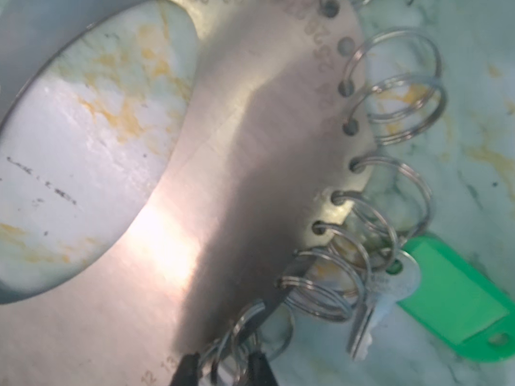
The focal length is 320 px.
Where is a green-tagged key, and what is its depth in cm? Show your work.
Pixel: (468, 306)
Edge pixels: (434, 334), (482, 275)
Size in pixels = √((482 − 434)² + (334 − 275)²) = 76 px
Physical size ≈ 2.2 cm
Distance = focal length × physical size ÷ size in pixels = 320 × 2.2 ÷ 76 = 9.3 cm
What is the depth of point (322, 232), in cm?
9.6
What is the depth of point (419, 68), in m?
0.086
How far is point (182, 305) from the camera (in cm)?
10.4
